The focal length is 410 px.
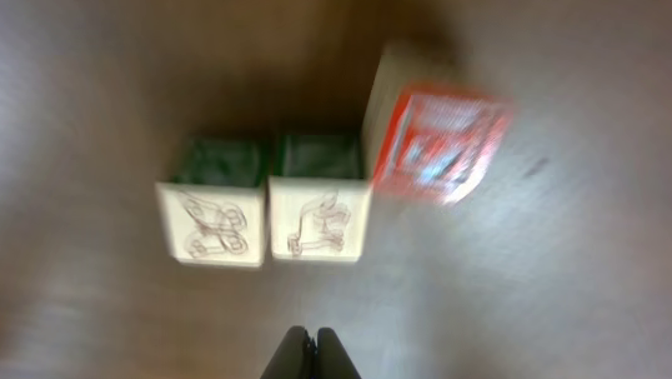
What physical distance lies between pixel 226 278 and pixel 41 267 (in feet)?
0.27

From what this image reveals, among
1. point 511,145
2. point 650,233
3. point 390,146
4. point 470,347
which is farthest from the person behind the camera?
point 470,347

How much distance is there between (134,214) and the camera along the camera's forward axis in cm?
15.6

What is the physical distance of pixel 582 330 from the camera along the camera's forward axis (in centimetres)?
21.0

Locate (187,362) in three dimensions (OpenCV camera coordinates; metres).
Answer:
(-0.083, 0.096, 0.218)

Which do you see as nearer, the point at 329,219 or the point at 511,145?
the point at 329,219

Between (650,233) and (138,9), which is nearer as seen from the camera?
(138,9)

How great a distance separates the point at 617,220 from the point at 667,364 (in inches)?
4.97

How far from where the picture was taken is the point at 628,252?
6.99 inches

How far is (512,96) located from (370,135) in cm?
5.0

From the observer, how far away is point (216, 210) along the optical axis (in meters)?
0.12

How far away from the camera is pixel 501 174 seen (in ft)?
0.50

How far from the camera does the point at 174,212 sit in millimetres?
118

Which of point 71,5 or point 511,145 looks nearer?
point 71,5

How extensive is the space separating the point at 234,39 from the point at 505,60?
8.2 centimetres

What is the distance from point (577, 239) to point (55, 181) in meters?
0.21

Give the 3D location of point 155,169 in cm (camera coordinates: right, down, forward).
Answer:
(-6.6, -0.7, 14.4)

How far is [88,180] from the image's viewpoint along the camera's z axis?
0.15 meters

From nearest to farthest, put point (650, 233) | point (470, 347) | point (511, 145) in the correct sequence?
point (511, 145)
point (650, 233)
point (470, 347)

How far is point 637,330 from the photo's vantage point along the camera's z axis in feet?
0.69

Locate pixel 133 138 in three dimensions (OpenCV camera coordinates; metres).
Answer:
(-0.071, -0.018, 0.137)

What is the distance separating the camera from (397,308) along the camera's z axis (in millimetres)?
195

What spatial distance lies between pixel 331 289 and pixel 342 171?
8.3 centimetres
